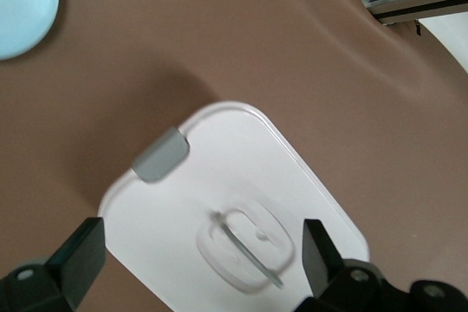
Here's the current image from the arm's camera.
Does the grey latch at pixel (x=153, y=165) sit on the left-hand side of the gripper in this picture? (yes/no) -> yes
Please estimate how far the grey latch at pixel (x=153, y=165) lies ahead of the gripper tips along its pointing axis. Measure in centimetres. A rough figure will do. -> about 20 cm
